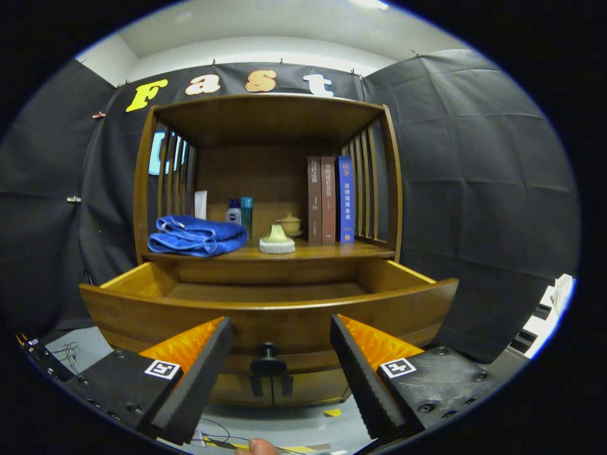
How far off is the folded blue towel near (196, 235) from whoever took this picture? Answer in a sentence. The camera is 14.6 in from the folded blue towel near (196, 235).
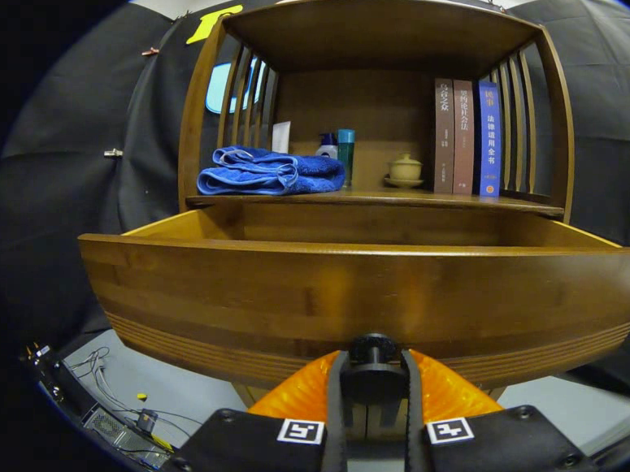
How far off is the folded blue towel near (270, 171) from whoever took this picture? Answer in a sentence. The camera is 13.3 in from the folded blue towel near (270, 171).
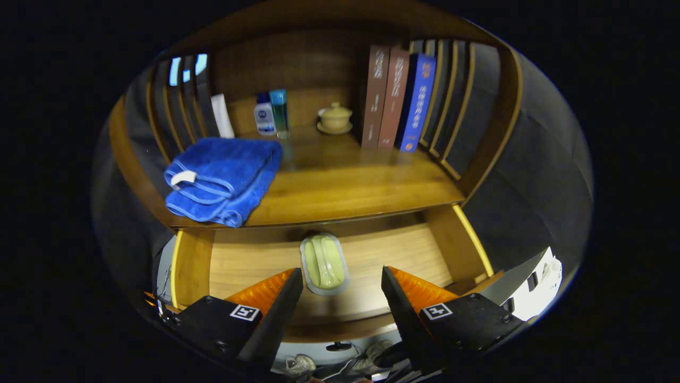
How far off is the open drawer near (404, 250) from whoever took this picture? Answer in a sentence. The camera is 12.6 in from the open drawer near (404, 250).
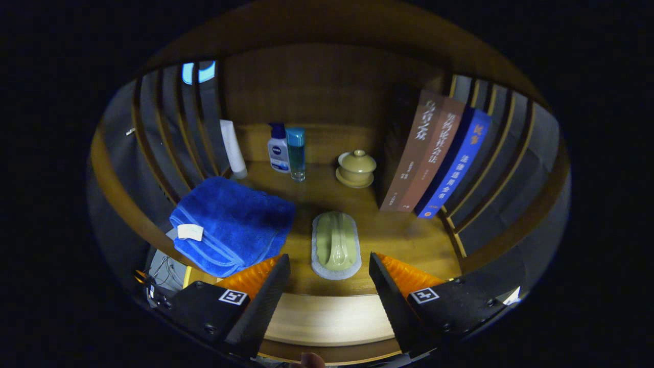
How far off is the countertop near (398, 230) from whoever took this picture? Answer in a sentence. The camera is 11.5 in from the countertop near (398, 230).
